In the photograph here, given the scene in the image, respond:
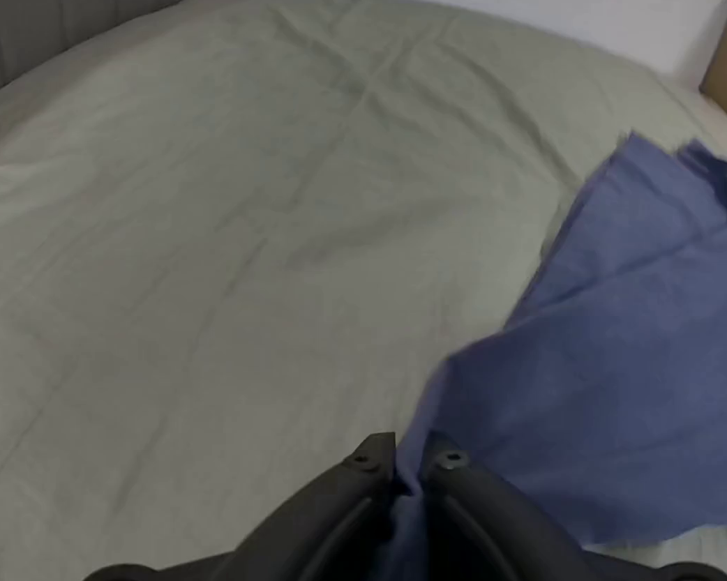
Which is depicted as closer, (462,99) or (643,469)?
(643,469)

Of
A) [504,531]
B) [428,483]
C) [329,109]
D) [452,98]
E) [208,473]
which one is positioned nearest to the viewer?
[504,531]

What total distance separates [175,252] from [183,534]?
0.131m

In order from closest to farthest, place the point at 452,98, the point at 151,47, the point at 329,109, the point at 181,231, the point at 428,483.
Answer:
the point at 428,483 < the point at 181,231 < the point at 329,109 < the point at 452,98 < the point at 151,47

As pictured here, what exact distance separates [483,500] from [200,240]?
17.7 centimetres

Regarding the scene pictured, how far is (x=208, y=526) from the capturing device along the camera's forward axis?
0.362ft

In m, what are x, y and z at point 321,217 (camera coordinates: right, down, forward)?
(-0.023, -0.039, 0.210)

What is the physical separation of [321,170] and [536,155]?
0.171 m

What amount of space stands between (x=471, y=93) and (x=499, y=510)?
38.7cm

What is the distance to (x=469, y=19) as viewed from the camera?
675mm

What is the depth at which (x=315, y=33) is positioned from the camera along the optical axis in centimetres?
46.7

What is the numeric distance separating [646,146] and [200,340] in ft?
1.395

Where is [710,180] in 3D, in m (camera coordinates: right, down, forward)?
(0.357, -0.112, 0.294)

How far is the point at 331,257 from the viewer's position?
19.2 cm

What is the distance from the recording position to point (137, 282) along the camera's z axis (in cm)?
17.3

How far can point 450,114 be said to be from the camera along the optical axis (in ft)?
1.029

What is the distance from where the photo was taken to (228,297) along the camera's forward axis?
0.172 m

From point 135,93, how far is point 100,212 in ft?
0.637

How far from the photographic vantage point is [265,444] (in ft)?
0.431

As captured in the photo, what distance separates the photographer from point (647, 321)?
170 millimetres

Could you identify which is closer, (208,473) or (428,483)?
(428,483)

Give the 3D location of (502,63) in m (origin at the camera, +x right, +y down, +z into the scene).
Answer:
(0.184, -0.311, 0.460)
